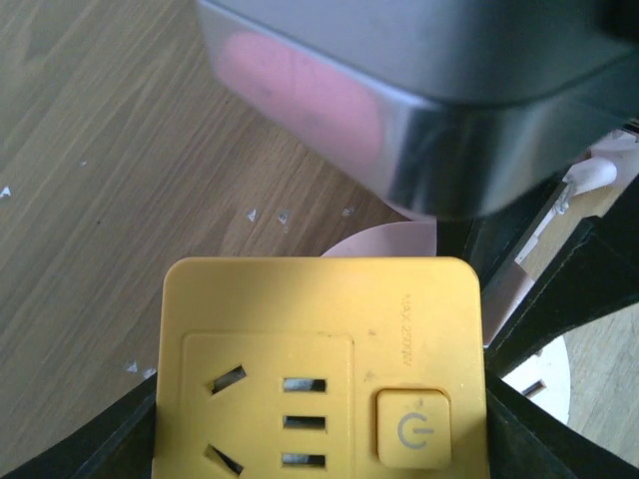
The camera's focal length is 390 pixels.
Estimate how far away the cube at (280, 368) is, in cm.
7.0
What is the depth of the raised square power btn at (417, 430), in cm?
6.3
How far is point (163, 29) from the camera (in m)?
0.204
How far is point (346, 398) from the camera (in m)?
0.068
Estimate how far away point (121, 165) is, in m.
0.193
